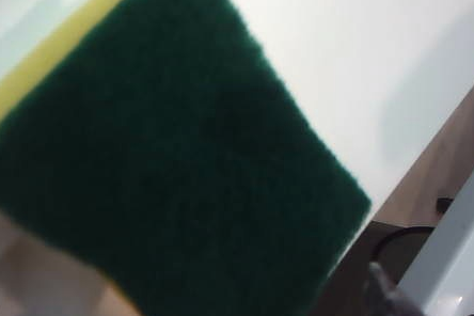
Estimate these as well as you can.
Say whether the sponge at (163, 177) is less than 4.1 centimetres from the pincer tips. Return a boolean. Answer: true
